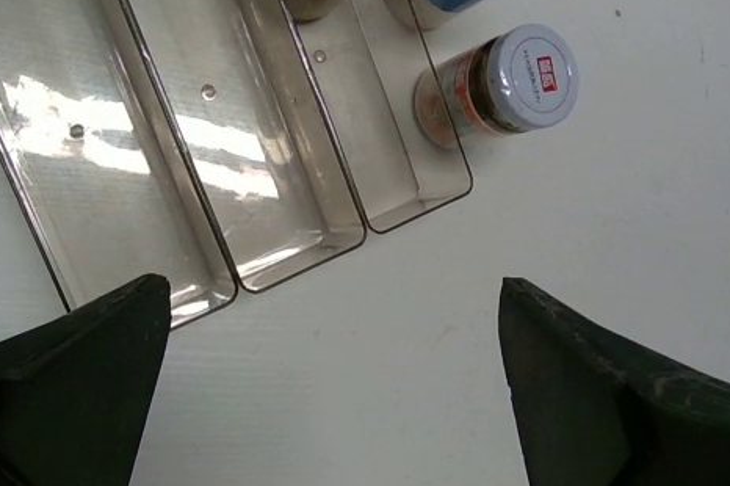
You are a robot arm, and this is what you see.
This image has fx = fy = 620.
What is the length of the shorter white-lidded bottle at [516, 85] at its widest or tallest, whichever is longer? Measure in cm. That's around 10.6 cm.
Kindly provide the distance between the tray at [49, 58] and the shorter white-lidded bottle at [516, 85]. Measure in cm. 25.9 cm
